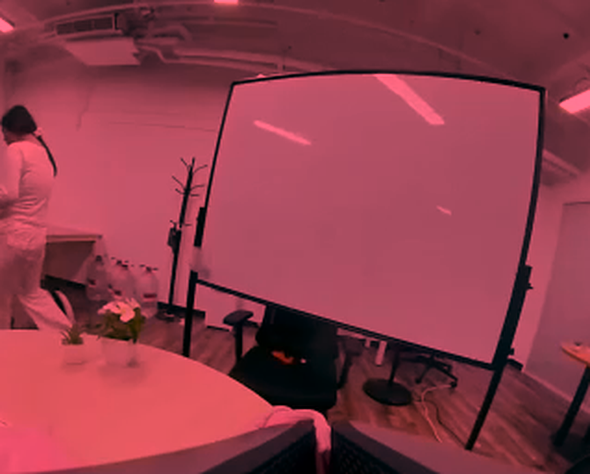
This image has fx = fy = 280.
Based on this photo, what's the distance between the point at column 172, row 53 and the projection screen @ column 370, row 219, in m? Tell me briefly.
It comes to 3.12 meters.
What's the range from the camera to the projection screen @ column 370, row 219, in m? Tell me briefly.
0.87 meters.
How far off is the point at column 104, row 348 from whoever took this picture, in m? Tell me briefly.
I'd say 0.52 meters.
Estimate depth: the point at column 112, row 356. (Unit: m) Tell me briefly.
It's 0.53 meters away.
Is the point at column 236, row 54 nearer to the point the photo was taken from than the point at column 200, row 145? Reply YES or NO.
YES
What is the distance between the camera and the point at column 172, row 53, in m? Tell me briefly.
2.75 meters from the camera.
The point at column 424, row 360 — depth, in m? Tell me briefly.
I'd estimate 2.52 meters.
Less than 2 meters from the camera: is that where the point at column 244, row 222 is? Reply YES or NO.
YES
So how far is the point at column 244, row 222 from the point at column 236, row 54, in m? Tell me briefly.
About 2.36 meters, straight-line.
